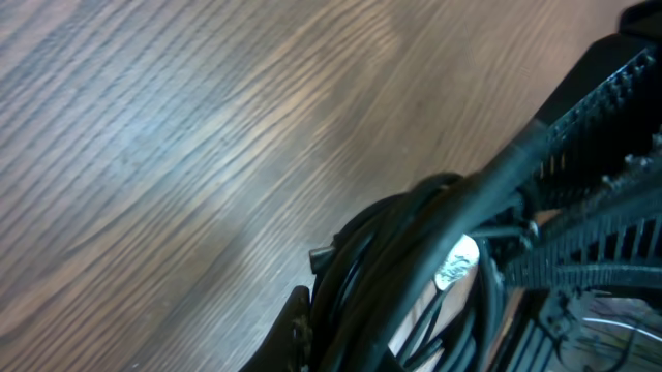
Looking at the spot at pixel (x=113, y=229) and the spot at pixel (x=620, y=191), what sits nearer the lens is the spot at pixel (x=620, y=191).
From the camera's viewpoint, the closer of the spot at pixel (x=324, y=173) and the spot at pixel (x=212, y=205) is the spot at pixel (x=212, y=205).
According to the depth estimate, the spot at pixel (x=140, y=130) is 22.2 centimeters from the camera.
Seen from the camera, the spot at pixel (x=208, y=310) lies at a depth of 23.7 centimeters.
